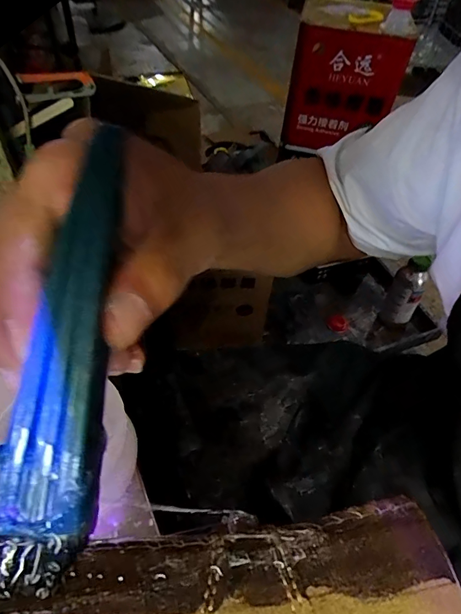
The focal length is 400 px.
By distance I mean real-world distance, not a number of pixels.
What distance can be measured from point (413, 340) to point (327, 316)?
0.257 m

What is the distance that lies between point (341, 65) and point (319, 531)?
3.127 feet

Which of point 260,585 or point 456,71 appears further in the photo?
point 456,71

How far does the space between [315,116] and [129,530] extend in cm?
92.0

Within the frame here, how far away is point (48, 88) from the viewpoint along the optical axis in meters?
0.352

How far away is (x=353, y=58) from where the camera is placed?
847 millimetres

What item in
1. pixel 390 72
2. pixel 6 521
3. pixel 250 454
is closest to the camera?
pixel 6 521

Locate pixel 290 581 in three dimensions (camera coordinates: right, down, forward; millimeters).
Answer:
(18, 80, 118)

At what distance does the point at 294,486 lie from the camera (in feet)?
1.172

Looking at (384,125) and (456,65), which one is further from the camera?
(384,125)

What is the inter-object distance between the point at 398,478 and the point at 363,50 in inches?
33.80

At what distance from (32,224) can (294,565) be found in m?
0.130

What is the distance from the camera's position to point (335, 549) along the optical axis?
12.8 cm

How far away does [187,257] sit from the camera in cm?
15.3

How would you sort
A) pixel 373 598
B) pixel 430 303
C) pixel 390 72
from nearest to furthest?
pixel 373 598
pixel 390 72
pixel 430 303

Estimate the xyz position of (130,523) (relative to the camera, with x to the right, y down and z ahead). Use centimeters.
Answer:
(-7.1, 15.4, 28.6)

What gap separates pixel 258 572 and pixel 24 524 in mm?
66

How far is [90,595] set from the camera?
0.103 meters

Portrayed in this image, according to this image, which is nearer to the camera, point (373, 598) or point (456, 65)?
point (373, 598)

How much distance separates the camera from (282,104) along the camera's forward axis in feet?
6.899

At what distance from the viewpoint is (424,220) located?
294 millimetres

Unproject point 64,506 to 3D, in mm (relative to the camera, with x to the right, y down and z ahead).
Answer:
(-42, 50, 101)

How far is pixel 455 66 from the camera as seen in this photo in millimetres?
262
